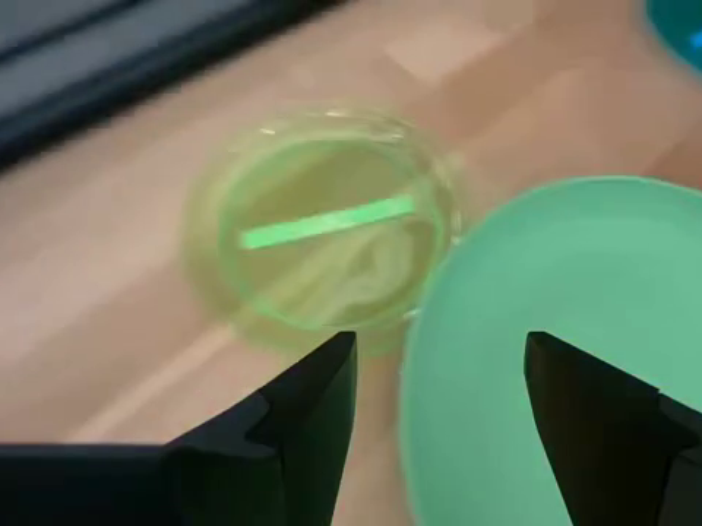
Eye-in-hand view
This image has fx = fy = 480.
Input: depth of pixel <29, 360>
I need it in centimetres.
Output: ~23.7cm
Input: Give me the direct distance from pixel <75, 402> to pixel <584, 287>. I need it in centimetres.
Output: ~26.3cm
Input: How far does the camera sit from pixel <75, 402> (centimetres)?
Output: ~22.9cm
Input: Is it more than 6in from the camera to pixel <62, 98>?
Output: Yep
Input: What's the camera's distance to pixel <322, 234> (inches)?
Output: ~10.4in
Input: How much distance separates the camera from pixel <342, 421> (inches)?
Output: ~3.5in
